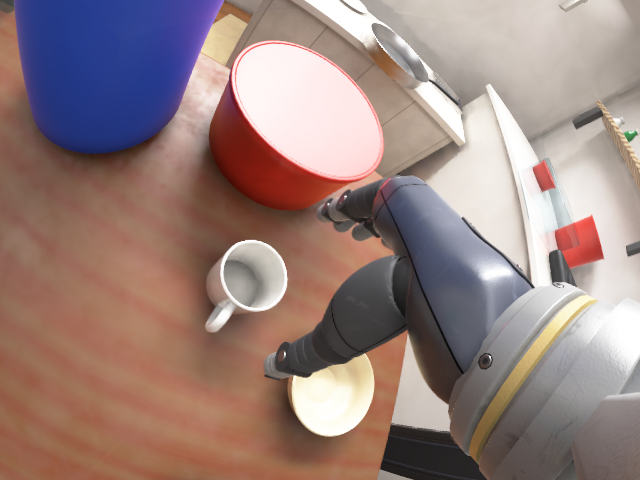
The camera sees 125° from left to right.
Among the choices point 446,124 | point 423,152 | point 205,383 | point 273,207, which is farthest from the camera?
point 423,152

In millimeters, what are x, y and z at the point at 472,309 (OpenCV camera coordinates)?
(40, 18, 69)

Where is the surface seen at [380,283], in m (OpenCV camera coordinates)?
(0.020, 0.015, 0.097)

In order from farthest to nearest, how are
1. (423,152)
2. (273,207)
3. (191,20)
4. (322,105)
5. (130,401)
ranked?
(423,152), (273,207), (322,105), (130,401), (191,20)

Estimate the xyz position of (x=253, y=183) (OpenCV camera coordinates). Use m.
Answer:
(-0.092, -0.078, 0.394)

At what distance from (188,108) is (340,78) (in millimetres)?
260

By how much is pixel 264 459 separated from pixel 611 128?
243.7cm

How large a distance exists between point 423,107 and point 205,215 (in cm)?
139.0

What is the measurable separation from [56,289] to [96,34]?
0.895 feet

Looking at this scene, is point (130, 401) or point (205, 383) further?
point (205, 383)

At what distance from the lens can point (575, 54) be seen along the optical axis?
49.29 inches

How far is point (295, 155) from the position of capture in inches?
13.30

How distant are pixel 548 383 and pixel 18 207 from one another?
0.465 meters

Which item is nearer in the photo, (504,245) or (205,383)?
(205,383)

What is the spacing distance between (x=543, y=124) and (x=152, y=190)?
2.756 metres

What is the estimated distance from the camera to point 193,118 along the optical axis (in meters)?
0.413

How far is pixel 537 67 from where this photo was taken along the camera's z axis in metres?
1.494

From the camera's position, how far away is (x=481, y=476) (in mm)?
476

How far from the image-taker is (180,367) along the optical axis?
1.001 feet

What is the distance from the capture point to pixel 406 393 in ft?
3.515

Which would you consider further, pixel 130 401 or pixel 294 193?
pixel 294 193

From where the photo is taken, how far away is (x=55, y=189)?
0.264m

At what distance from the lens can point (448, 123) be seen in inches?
55.84
